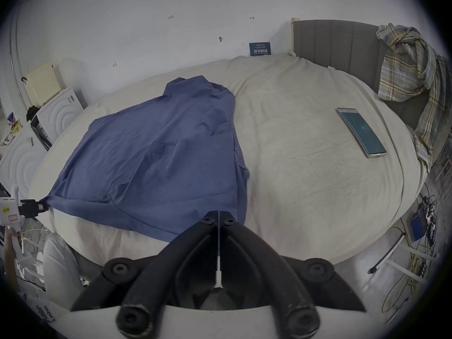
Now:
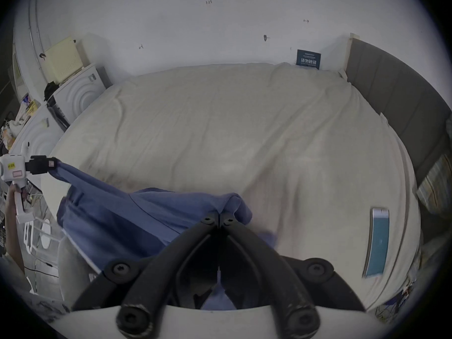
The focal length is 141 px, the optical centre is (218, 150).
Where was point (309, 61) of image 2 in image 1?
[261, 50]
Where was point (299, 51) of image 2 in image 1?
[250, 44]
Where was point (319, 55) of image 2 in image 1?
[268, 43]
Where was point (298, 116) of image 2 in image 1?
[252, 75]
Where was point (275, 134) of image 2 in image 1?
[235, 85]
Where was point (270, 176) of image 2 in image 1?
[236, 102]
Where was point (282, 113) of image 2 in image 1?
[239, 77]
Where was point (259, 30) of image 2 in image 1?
[214, 33]
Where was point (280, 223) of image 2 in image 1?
[255, 122]
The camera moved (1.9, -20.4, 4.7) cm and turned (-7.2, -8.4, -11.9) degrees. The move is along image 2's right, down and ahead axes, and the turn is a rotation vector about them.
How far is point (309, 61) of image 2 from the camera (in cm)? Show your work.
In image 1: (261, 50)
Lens distortion: too large to triangulate
Estimated depth ≈ 70.7 cm
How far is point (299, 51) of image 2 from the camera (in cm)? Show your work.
In image 1: (250, 44)
Lens distortion: too large to triangulate
Estimated depth ≈ 68.7 cm
